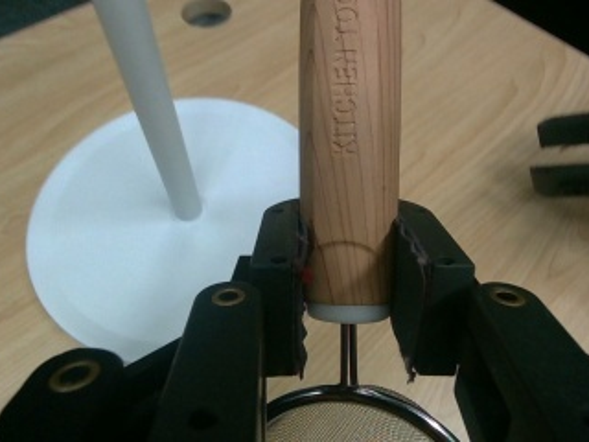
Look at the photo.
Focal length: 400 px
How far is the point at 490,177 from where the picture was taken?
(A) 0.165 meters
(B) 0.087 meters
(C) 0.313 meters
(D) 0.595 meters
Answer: (C)
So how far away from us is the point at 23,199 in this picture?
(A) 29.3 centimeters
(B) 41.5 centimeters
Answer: (A)
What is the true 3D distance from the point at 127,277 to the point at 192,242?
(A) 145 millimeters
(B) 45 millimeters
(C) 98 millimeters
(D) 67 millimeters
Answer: (B)
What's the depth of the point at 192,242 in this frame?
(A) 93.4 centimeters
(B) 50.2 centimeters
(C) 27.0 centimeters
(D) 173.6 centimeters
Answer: (C)
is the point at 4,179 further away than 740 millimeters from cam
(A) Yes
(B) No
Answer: (B)
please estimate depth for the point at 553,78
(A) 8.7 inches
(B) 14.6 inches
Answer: (B)
